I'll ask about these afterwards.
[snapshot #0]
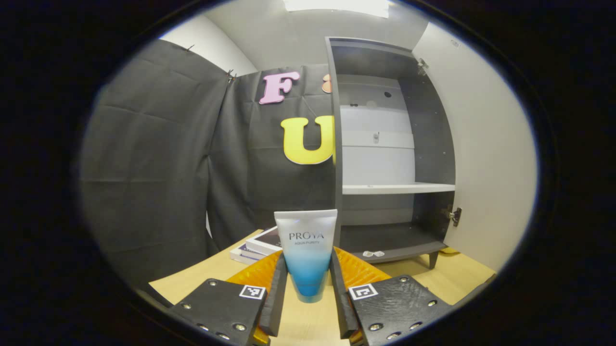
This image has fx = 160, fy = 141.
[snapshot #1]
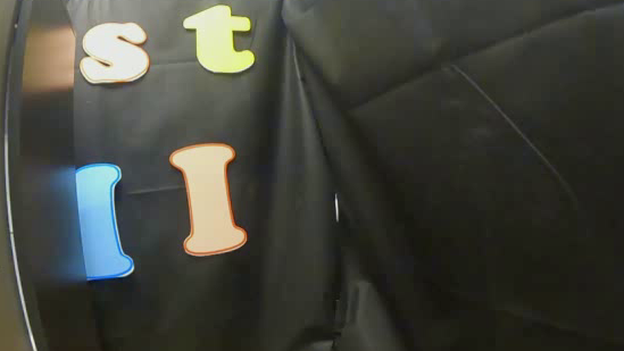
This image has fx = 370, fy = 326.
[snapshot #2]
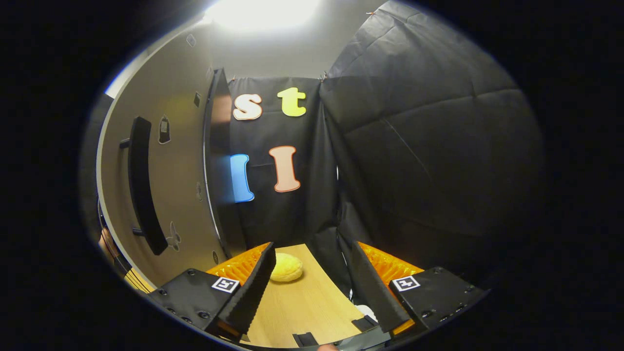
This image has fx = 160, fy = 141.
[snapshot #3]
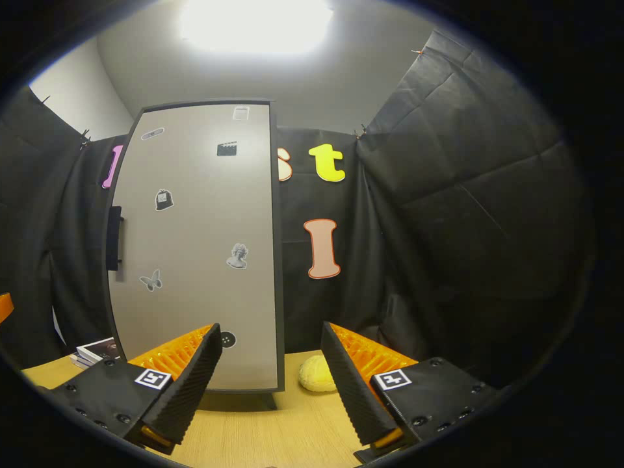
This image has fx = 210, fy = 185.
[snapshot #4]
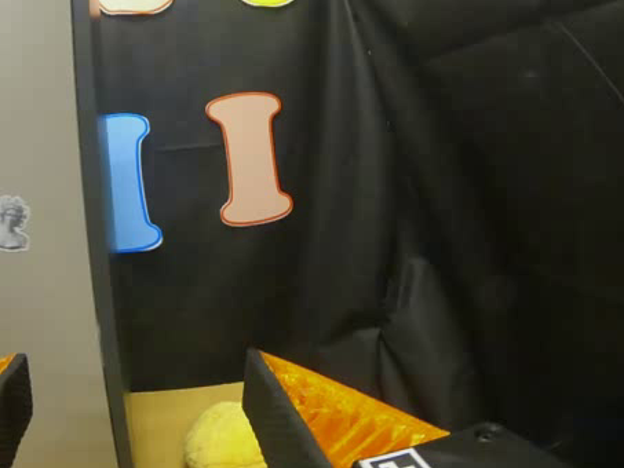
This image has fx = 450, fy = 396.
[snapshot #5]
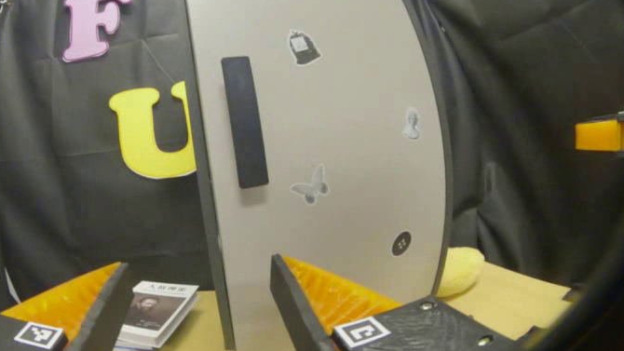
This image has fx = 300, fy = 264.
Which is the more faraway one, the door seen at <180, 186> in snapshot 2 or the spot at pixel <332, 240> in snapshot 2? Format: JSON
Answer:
{"answer": "spot at pixel <332, 240> in snapshot 2"}
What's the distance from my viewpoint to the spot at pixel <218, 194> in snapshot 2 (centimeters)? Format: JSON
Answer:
{"answer_cm": 41.4}
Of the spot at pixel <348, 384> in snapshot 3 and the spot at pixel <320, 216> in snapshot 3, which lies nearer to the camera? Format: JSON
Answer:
{"answer": "spot at pixel <348, 384> in snapshot 3"}
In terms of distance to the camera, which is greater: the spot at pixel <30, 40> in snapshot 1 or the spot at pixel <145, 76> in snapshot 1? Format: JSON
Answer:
{"answer": "spot at pixel <145, 76> in snapshot 1"}
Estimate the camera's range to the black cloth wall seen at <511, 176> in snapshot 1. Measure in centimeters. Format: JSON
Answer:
{"answer_cm": 43.8}
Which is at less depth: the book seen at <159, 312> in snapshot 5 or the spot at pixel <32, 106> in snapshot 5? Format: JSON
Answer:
{"answer": "book seen at <159, 312> in snapshot 5"}
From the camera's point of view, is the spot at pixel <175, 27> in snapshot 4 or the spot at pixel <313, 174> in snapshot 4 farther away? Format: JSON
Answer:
{"answer": "spot at pixel <313, 174> in snapshot 4"}
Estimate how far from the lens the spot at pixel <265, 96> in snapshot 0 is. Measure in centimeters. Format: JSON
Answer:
{"answer_cm": 93.2}
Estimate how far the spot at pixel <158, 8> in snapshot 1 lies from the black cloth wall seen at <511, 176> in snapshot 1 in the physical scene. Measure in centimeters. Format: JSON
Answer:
{"answer_cm": 103.4}
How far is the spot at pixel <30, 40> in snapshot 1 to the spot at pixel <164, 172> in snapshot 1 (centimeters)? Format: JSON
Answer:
{"answer_cm": 57.3}
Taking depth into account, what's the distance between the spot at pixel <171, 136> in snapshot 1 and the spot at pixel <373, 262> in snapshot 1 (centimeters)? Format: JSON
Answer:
{"answer_cm": 62.8}
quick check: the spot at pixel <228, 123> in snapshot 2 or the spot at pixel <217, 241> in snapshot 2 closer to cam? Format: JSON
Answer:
{"answer": "spot at pixel <217, 241> in snapshot 2"}
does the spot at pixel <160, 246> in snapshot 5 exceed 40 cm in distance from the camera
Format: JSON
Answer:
{"answer": true}
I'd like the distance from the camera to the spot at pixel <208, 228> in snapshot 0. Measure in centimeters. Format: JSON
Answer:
{"answer_cm": 87.5}
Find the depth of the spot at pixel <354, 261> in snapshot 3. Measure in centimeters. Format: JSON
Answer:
{"answer_cm": 104.0}
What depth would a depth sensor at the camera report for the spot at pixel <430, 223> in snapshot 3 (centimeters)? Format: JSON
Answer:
{"answer_cm": 68.0}
